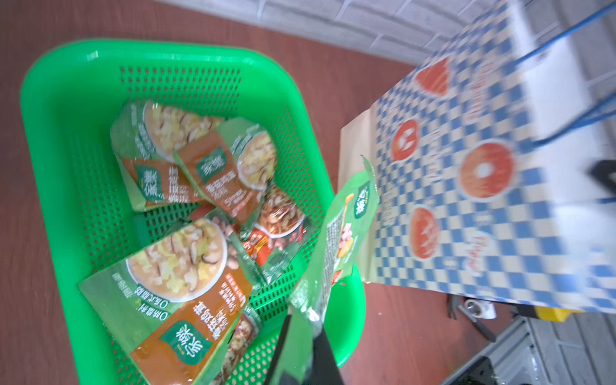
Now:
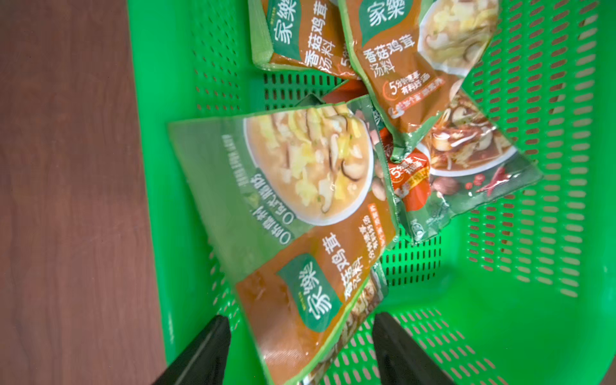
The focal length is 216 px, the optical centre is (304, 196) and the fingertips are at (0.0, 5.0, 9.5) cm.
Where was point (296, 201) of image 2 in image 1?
[168, 292]
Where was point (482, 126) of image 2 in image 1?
[290, 204]
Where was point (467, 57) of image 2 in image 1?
[261, 179]
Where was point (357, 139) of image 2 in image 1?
[212, 237]
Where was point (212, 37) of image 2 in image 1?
[99, 215]
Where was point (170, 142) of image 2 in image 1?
[80, 292]
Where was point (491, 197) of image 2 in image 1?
[303, 243]
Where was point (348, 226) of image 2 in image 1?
[211, 293]
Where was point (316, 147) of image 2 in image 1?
[179, 256]
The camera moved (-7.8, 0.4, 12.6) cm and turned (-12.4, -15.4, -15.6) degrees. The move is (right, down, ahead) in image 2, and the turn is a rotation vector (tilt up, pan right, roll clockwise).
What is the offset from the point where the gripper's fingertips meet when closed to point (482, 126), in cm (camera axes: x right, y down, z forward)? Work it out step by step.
Match in image 1: (290, 204)
Lens distortion: small
Without the rotation = (290, 204) rotated by (12.4, 15.4, 15.6) degrees = (353, 161)
Shift in x = 353 - 482 = -129 px
Pixels from centre = 353 - 304 = 49 px
Depth = (focal length * move right - pixels from centre * move ahead) / shift = (216 * (-7.8) - 49 * 12.6) / (-129) = (-1684.8 - 617.4) / (-129) = -2302.2 / (-129) = 17.8 cm
Right of the camera ~ 14.8 cm
Down from the camera ~ -5.4 cm
From the fingertips = (right, down, depth) - fingertips = (14.8, -5.4, 17.8) - (0.0, 5.0, 9.5) = (14.8, -10.4, 8.3) cm
Between the fingers? no
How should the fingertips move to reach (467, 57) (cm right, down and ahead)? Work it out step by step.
Match in image 1: (261, 179)
Lens distortion: small
Without the rotation = (261, 179) rotated by (12.4, 15.4, 15.6) degrees = (331, 128)
Shift in x = 331 - 467 = -136 px
Pixels from centre = 331 - 304 = 27 px
Depth = (focal length * move right - pixels from centre * move ahead) / shift = (216 * (-7.8) - 27 * 12.6) / (-136) = (-1684.8 - 340.2) / (-136) = -2025 / (-136) = 14.9 cm
Right of the camera ~ 11.4 cm
Down from the camera ~ -9.0 cm
From the fingertips = (right, down, depth) - fingertips = (11.4, -9.0, 14.9) - (0.0, 5.0, 9.5) = (11.4, -14.0, 5.4) cm
Between the fingers? no
